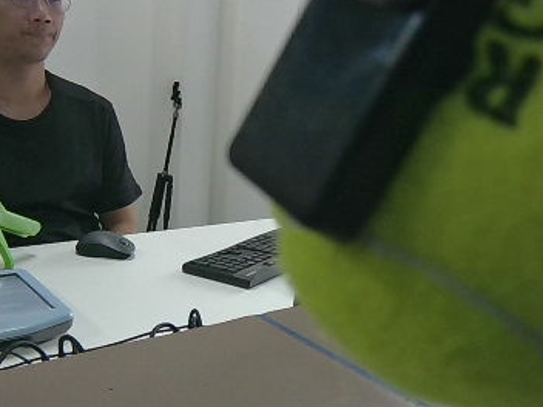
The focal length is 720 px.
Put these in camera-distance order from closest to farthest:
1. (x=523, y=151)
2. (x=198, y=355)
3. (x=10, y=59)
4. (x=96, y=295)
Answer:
(x=523, y=151) → (x=198, y=355) → (x=96, y=295) → (x=10, y=59)

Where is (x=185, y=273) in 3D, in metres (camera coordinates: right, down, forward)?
(-0.145, 0.119, 1.215)

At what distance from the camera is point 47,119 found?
1.354 m

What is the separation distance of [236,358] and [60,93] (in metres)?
0.871

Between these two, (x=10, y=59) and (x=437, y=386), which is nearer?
(x=437, y=386)

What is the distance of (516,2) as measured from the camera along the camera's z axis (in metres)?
0.102

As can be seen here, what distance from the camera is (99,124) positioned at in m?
1.450

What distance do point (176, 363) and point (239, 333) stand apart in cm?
9.6

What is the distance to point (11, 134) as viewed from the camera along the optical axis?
130.8 cm

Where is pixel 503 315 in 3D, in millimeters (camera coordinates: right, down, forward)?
(35, 17, 105)

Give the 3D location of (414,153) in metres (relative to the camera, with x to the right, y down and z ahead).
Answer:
(0.021, -0.007, 0.105)

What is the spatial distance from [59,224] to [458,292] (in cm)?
133.9

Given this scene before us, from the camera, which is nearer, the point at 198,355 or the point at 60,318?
the point at 198,355

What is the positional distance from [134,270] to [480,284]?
45.12 inches

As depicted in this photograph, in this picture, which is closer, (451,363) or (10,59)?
(451,363)

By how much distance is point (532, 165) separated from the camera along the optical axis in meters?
0.097

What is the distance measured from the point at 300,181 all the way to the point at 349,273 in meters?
0.018

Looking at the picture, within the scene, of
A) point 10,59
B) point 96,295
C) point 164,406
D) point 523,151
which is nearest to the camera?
point 523,151

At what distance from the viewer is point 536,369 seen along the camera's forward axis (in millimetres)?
109

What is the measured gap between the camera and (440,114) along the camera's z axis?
4.08 inches

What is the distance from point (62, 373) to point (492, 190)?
58.9cm

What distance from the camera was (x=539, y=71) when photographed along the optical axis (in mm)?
98

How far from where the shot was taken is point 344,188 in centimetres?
10.5
